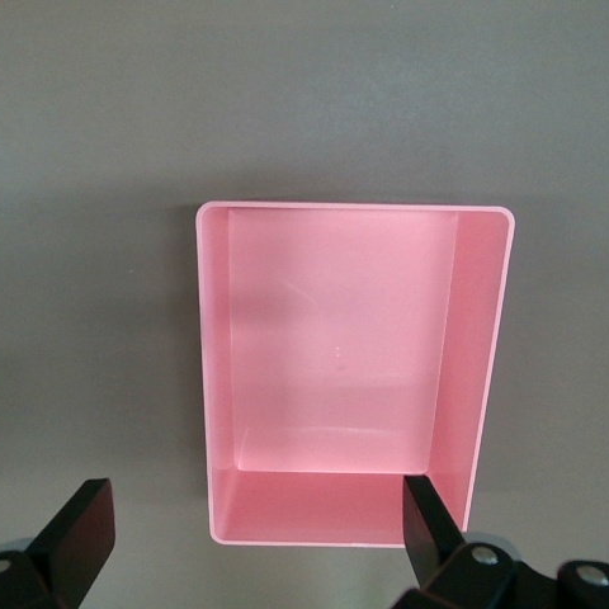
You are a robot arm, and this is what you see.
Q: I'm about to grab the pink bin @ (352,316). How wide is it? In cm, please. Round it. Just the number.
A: 24
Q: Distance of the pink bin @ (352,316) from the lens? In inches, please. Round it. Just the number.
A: 20
